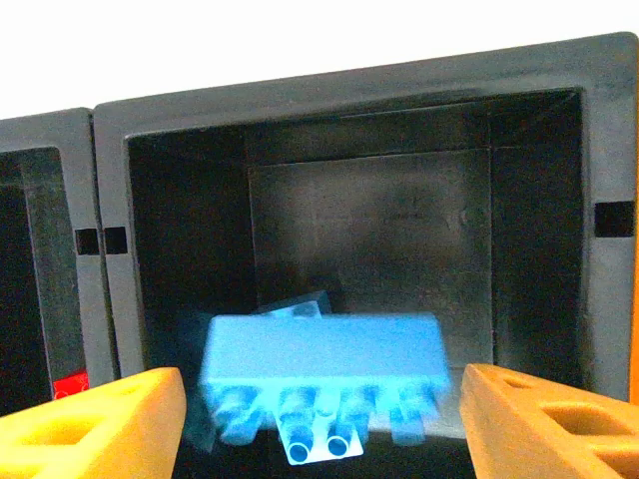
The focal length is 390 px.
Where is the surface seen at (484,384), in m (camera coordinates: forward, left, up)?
(0.081, -0.035, -0.030)

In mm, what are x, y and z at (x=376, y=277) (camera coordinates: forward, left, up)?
(162, -26, -15)

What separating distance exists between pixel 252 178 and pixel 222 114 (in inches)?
3.15

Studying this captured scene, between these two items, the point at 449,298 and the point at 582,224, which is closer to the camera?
the point at 582,224

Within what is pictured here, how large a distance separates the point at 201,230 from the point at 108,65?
0.11 metres

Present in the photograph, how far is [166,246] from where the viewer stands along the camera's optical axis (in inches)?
4.39

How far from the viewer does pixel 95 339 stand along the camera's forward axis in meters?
0.10

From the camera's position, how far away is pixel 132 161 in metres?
0.10

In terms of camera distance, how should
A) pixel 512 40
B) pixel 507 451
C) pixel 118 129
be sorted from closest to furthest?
pixel 507 451 < pixel 118 129 < pixel 512 40

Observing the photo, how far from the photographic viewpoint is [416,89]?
0.258 feet

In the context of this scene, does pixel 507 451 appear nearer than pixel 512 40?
Yes

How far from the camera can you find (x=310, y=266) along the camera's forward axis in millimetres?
166

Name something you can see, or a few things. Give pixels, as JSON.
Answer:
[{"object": "long blue lego", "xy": [325, 363]}, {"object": "red lego", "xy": [71, 386]}]

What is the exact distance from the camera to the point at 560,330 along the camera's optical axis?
9.3 centimetres

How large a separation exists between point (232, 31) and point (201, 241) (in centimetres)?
9.8

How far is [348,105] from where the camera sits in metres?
0.08

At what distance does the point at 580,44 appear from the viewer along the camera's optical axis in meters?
0.07
